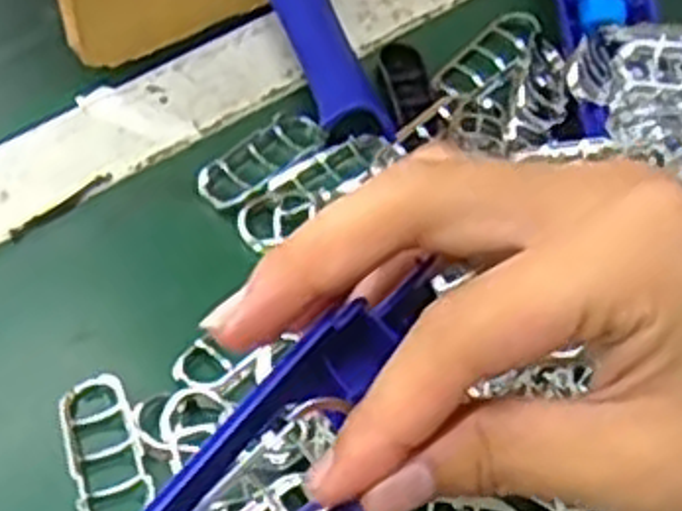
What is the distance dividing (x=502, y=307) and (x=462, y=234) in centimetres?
2.2

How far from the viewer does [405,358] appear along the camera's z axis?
0.710 ft

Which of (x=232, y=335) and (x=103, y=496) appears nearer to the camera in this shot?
(x=232, y=335)

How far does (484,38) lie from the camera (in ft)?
1.426

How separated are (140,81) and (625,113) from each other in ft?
0.577

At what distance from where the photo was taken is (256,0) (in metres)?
0.439

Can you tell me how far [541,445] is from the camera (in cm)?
22.4

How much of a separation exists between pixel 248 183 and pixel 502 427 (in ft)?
0.613

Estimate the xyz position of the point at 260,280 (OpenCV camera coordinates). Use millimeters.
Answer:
(-17, 5, 228)

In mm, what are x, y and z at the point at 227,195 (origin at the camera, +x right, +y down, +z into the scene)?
(-40, -21, 390)

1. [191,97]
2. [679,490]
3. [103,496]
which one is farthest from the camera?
[191,97]

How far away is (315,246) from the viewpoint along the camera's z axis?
0.228m

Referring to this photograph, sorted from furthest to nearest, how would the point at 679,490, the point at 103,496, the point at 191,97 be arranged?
the point at 191,97, the point at 103,496, the point at 679,490

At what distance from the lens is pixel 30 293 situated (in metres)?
0.362

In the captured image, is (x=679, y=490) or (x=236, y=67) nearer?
(x=679, y=490)

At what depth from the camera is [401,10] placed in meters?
0.451

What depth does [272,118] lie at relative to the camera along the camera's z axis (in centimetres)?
40.6

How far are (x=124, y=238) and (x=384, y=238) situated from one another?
0.168 m

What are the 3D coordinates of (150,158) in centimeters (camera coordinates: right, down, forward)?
(-6.8, -3.5, 40.0)

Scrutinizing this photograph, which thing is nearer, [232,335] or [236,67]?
[232,335]

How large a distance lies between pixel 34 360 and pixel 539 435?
0.184m

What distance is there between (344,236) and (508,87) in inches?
7.50

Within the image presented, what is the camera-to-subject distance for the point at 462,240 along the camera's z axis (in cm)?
22.8
